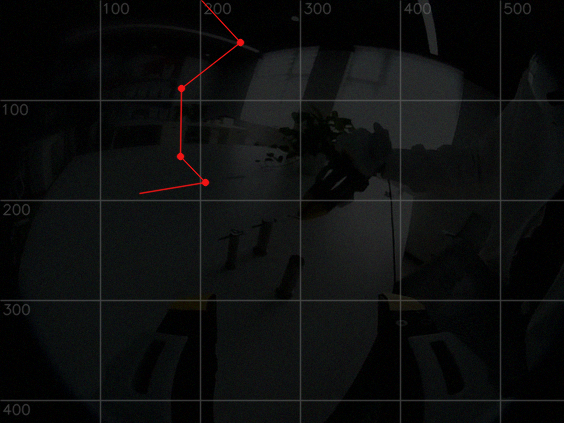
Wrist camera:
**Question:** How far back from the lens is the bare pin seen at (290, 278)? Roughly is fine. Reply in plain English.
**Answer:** The bare pin seen at (290, 278) has a depth from the camera of 223 millimeters.

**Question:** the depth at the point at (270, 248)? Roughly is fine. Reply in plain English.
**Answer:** The distance from the camera to the point at (270, 248) comes out to 331 millimeters.

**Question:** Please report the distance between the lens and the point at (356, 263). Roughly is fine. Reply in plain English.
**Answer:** Looking through the camera, the point at (356, 263) is about 367 millimeters away.

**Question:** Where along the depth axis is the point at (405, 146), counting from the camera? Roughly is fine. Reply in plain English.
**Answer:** The point at (405, 146) appears at a camera distance of 1994 millimeters.

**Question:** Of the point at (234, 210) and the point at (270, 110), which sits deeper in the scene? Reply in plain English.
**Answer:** Between the point at (234, 210) and the point at (270, 110), the greater distance from the camera belongs to the point at (270, 110).

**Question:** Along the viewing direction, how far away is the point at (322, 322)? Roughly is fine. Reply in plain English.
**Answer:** The camera sees the point at (322, 322) at a depth of 220 millimeters.

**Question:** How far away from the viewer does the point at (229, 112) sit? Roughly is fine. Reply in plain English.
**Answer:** Looking through the camera, the point at (229, 112) is about 4098 millimeters away.

